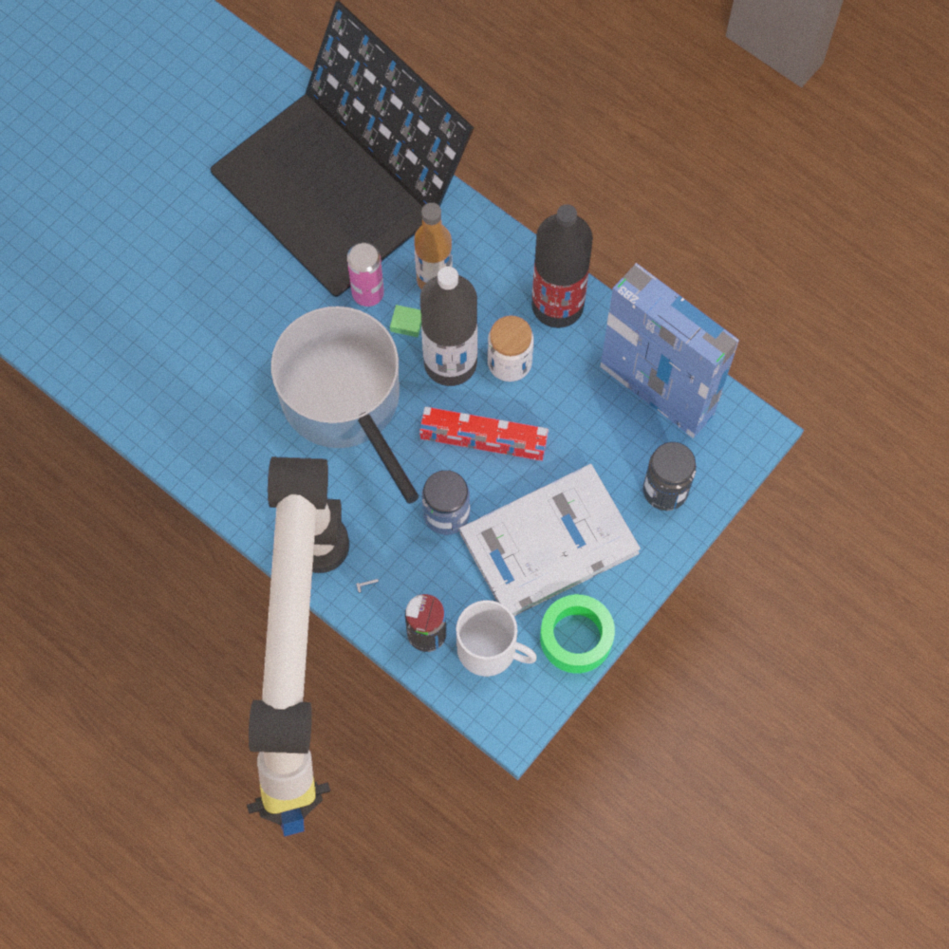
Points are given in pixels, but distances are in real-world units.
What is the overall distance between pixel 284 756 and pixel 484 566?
523 millimetres

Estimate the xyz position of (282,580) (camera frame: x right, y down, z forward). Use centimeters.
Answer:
(-26.1, 14.4, 244.3)

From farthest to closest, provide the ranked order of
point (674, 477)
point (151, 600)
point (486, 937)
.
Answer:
1. point (151, 600)
2. point (486, 937)
3. point (674, 477)

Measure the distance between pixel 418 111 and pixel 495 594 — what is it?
0.808 metres

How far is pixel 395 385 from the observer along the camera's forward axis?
2837 millimetres

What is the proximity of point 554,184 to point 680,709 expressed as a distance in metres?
1.196

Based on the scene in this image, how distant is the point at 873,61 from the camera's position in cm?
406.1

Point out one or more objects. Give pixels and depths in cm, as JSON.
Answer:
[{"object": "laptop", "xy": [348, 155], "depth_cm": 307.9}, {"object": "box", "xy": [483, 434], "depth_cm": 287.0}]

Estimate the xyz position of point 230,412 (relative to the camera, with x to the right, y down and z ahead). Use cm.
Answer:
(-39.7, -10.1, 292.5)

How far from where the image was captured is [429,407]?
288.6 centimetres

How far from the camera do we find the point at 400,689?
11.650 feet

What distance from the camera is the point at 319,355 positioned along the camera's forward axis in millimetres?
2956

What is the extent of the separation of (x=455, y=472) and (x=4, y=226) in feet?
2.998

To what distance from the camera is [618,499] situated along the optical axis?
2.872 m

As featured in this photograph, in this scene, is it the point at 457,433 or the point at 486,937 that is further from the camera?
the point at 486,937

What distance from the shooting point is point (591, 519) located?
283.4 centimetres

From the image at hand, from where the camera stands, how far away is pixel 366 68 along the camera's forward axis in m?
2.992

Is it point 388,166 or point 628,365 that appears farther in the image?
point 388,166
